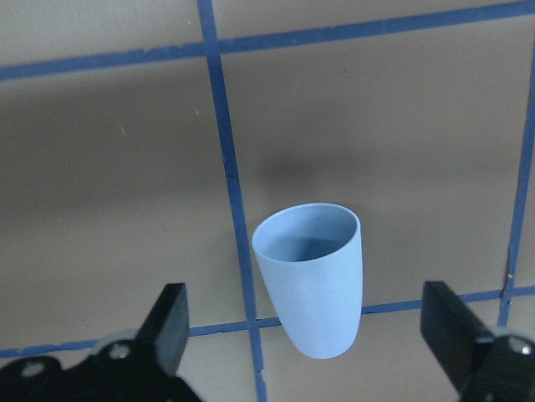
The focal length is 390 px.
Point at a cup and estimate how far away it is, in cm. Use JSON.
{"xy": [307, 246], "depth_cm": 32.4}
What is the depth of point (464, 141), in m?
0.309
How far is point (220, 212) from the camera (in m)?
0.316
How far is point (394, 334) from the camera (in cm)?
37.1
